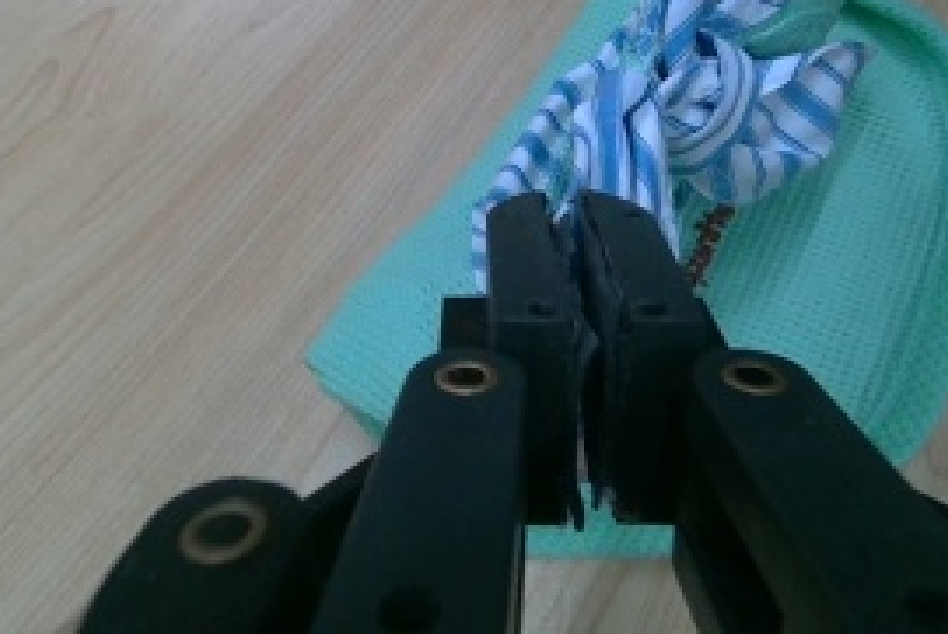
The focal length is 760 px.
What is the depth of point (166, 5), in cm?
25.2
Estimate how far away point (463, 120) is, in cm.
22.4
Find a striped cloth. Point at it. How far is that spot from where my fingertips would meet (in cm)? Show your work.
Where the fingertips would meet: at (551, 257), depth ≈ 11.2 cm
Striped cloth: at (676, 117), depth ≈ 13.7 cm
Ahead = object depth − fingertip depth = 13.7 − 11.2 = 2.5 cm
Right of the fingertips ≈ 2.5 cm
Down from the fingertips ≈ -2.4 cm
Distance = √(ahead² + right² + down²) = √(2.5² + 2.5² + (-2.4)²) = 4.3 cm
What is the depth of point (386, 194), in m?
0.215
